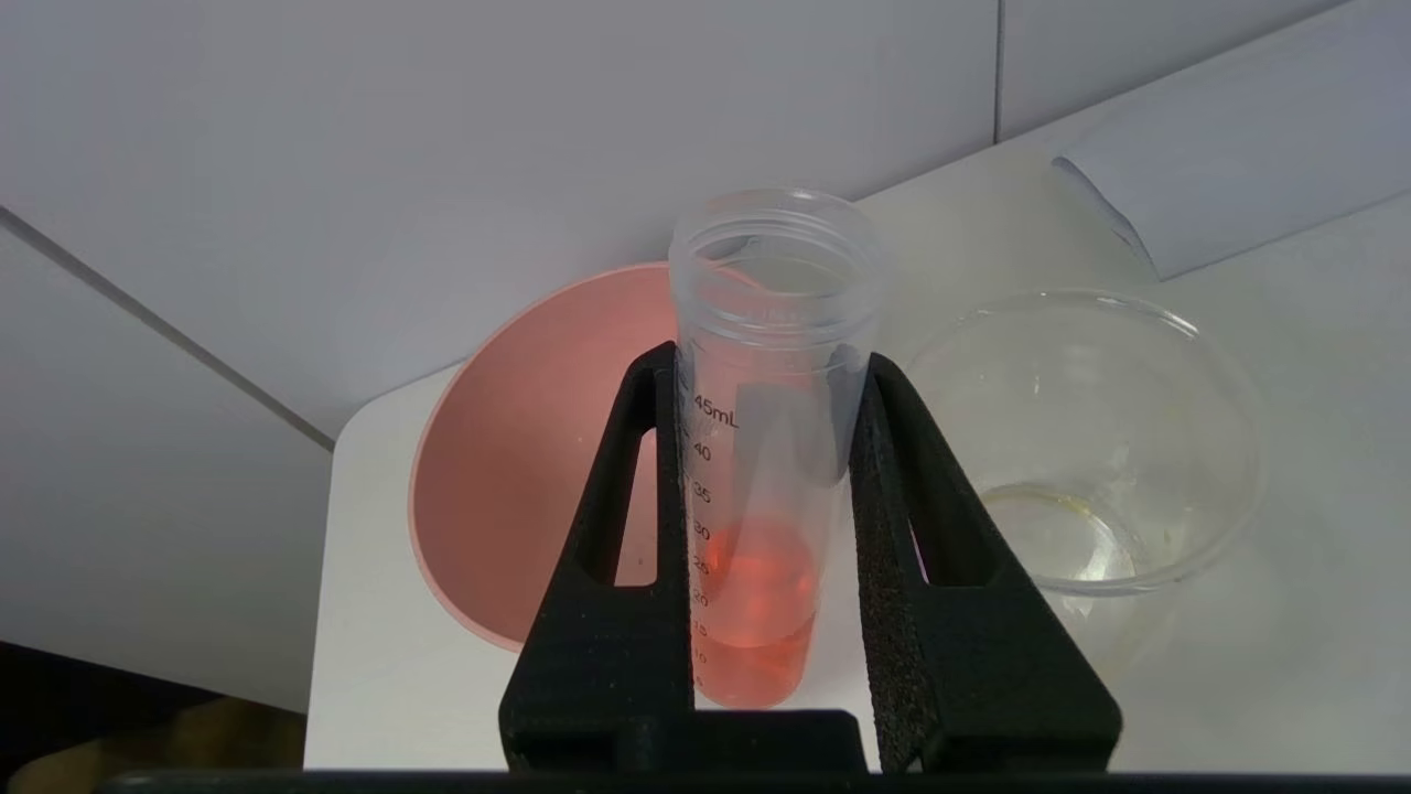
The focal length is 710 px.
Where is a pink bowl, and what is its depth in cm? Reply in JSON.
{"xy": [516, 422], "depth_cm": 29.4}
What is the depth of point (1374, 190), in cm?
28.6
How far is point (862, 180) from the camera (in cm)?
36.7
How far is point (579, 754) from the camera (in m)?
0.07
